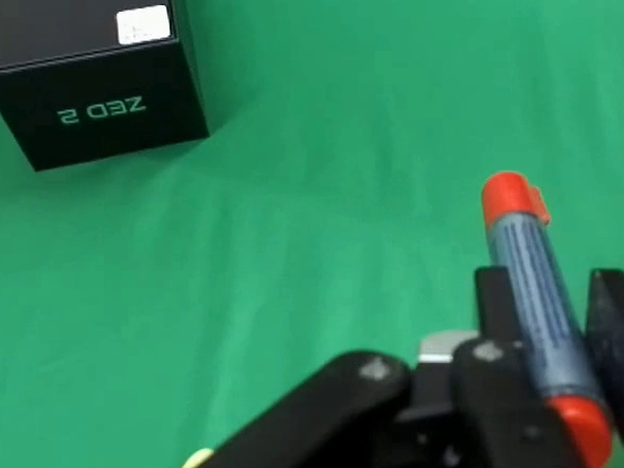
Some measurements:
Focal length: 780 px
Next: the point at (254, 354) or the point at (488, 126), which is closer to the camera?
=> That would be the point at (254, 354).
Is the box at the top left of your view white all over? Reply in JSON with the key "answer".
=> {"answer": "no"}
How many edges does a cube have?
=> A cube has 12 edges.
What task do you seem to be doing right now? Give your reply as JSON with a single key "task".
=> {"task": "gripping a marker pen"}
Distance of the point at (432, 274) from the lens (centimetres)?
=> The point at (432, 274) sits about 40.2 cm away.
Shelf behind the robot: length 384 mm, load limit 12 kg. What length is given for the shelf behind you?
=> 384 mm.
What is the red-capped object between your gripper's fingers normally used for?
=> It is normally used for writing or drawing.
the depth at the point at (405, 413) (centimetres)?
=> Roughly 11.7 cm.
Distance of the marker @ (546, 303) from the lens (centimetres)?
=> Maybe 16.7 cm.
